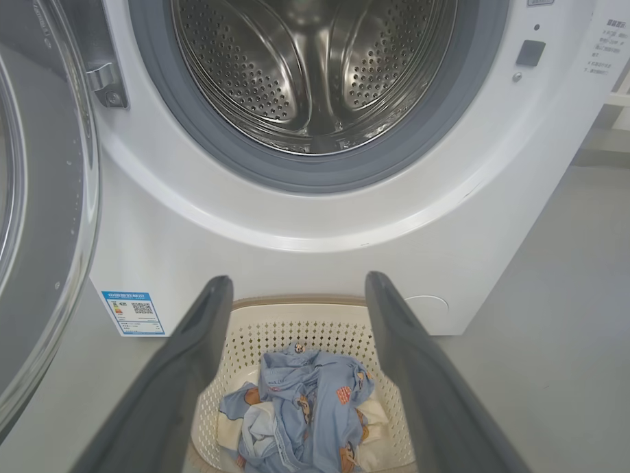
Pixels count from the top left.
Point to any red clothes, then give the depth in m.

no red clothes visible

